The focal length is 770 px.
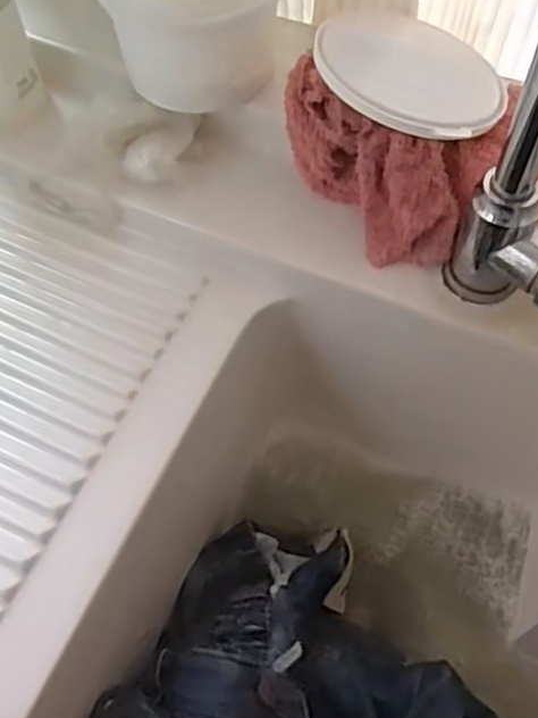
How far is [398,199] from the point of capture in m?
0.488

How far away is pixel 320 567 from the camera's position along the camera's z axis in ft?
1.697

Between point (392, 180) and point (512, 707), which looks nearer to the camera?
point (392, 180)

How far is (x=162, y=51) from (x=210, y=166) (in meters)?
0.084

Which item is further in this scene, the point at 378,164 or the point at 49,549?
the point at 378,164

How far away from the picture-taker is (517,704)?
0.537 metres

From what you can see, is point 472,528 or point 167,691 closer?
point 167,691

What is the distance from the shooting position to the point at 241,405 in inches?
21.17

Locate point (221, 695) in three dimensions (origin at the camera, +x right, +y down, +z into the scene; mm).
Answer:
(-27, 191, 450)

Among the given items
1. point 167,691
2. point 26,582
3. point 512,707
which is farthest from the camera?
point 512,707

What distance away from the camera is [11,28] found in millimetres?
515

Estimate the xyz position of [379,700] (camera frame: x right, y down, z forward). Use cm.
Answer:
(7.1, 22.1, 51.6)

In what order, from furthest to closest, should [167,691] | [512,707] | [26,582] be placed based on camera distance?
[512,707]
[167,691]
[26,582]

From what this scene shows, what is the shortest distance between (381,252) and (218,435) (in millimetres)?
163

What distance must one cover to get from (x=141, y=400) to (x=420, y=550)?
243 mm

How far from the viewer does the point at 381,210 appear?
0.503 m

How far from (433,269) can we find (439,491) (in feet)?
0.625

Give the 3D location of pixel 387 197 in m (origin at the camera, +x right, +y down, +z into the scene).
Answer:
(0.077, -0.105, 0.496)

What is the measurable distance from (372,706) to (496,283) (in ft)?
0.923

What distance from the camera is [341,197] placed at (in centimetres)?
53.1

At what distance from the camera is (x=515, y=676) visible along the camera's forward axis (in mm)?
545

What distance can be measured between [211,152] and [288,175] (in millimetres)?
58

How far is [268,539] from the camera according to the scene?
1.878 feet
